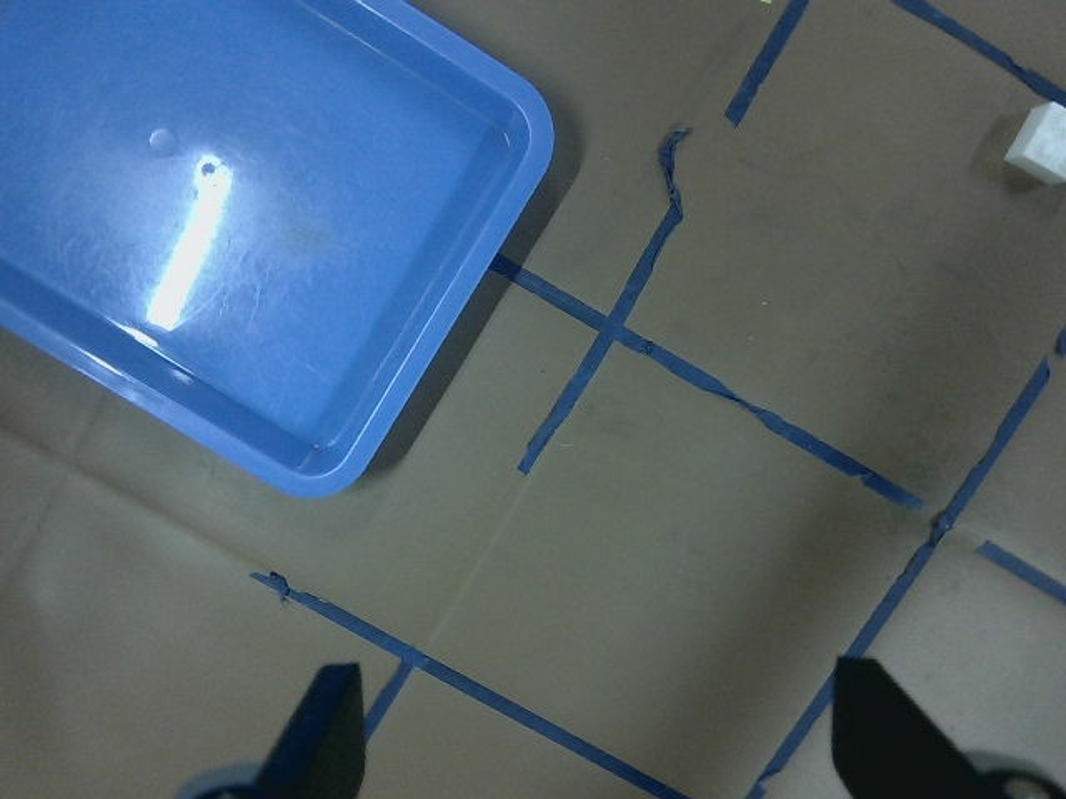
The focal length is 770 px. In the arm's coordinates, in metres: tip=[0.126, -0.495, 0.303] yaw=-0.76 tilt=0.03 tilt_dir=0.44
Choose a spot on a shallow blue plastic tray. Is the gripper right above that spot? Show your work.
Shallow blue plastic tray: at (260, 195)
Going straight down, the gripper lands at: (553, 451)
Offset right in the image ≈ -0.166 m
Offset up in the image ≈ 0.154 m
Image right, in the arm's axes = (cos(yaw), sin(yaw)) = (cos(-0.76), sin(-0.76)) = (0.725, -0.689)
Image up, in the arm's axes = (-sin(yaw), cos(yaw)) = (0.689, 0.725)
Move = offset right × image right + offset up × image up = -0.166 × (0.725, -0.689) + 0.154 × (0.689, 0.725) = (-0.014, 0.226) m
Goal = tip + move = (0.126, -0.495) + (-0.014, 0.226) = (0.112, -0.269) m
Distance to move = √((-0.014)² + 0.226²) = 0.226 m
Lined up (within 0.02 m)? 0.226 ≥ 0.02, so no
